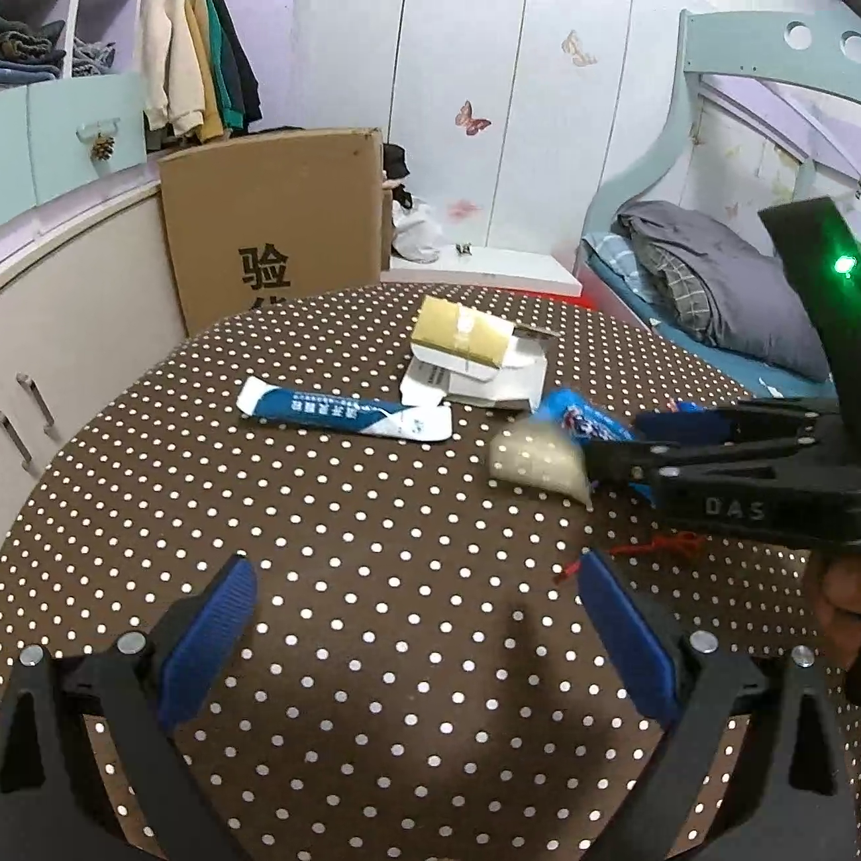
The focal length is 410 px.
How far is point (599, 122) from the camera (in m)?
1.018
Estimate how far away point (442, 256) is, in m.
1.269
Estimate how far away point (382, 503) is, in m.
0.169
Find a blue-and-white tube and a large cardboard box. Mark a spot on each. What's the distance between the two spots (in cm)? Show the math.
Blue-and-white tube: pixel (259, 399), depth ≈ 19.1 cm
Large cardboard box: pixel (270, 219), depth ≈ 66.7 cm
Gap across the image ≈ 45.5 cm
Depth gap = 66.7 - 19.1 = 47.6 cm
Total distance = √(gap across the image² + depth gap²) = √(45.5² + 47.6²) = 65.8 cm
